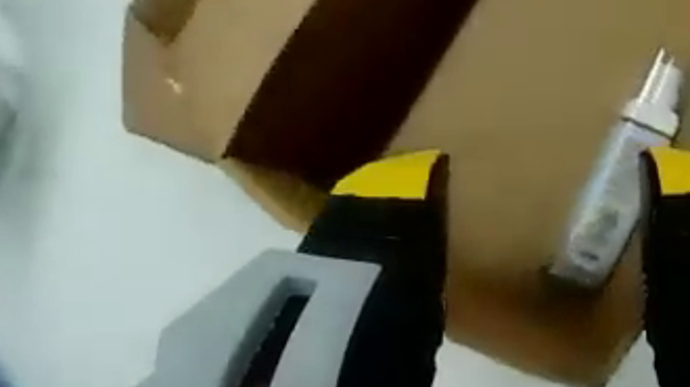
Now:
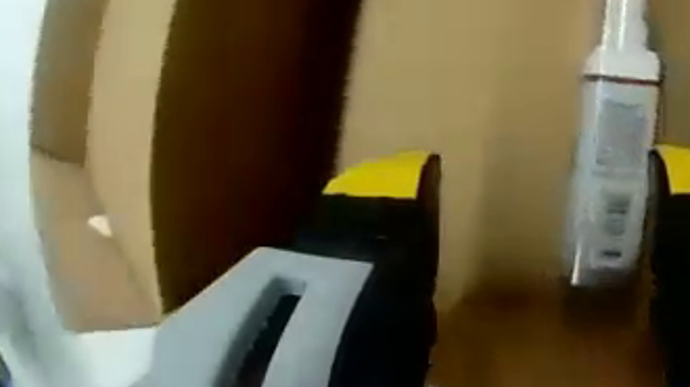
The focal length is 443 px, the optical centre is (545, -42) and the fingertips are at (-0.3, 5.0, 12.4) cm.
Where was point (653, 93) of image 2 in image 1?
[666, 143]
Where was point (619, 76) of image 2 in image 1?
[645, 123]
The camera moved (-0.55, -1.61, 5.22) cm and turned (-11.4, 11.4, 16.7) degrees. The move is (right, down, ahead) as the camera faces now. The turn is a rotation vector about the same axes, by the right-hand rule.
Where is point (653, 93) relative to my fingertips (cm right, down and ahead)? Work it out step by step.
Same point in image 1: (666, 143)
Lens distortion: too large to triangulate
Estimated depth ≈ 15.1 cm
Right of the camera ≈ 3.9 cm
Down from the camera ≈ 4.9 cm
Offset = (right, down, depth) − fingertips = (3.9, 4.9, 15.1) − (-0.3, 5.0, 12.4) = (4.2, -0.1, 2.7) cm
Is that point where the fingertips would close? no
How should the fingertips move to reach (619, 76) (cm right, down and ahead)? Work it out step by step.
Same point in image 1: (645, 123)
Lens distortion: too large to triangulate
Estimated depth ≈ 15.2 cm
Right of the camera ≈ 2.6 cm
Down from the camera ≈ 4.2 cm
Offset = (right, down, depth) − fingertips = (2.6, 4.2, 15.2) − (-0.3, 5.0, 12.4) = (2.9, -0.8, 2.8) cm
Is that point where the fingertips would close? no
